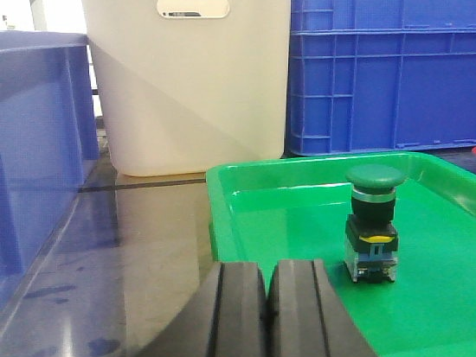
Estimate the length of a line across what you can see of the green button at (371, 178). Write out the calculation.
Real size ≈ 3.8 cm
Edges: (346, 178), (406, 178)
Size in pixels = 406 - 346 = 60 px
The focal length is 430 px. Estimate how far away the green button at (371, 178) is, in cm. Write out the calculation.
Depth = focal length · real size / size in pixels = 430 · 3.8 / 60 = 27.2 cm
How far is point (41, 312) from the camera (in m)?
0.27
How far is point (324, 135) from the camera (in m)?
0.58
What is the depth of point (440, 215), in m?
0.40
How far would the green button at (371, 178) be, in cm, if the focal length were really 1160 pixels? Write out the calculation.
Depth = focal length · real size / size in pixels = 1160 · 3.8 / 60 = 73.5 cm
